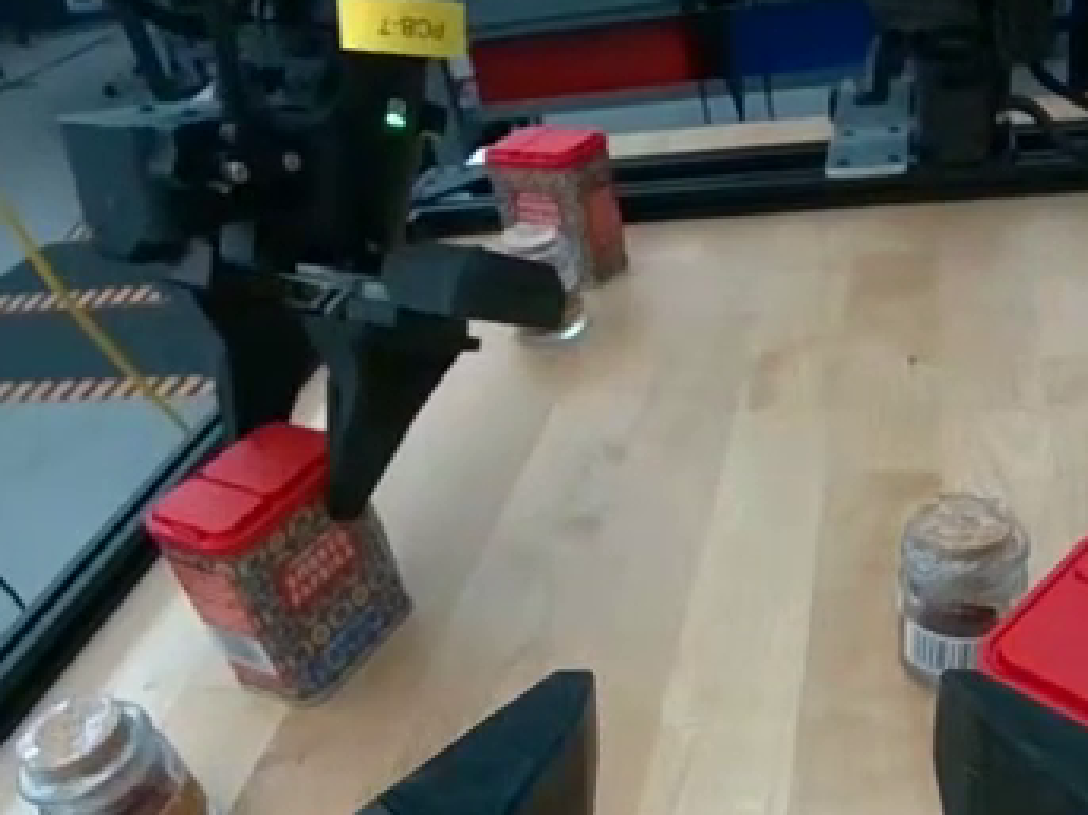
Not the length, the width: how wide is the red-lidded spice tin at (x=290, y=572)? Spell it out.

seven centimetres

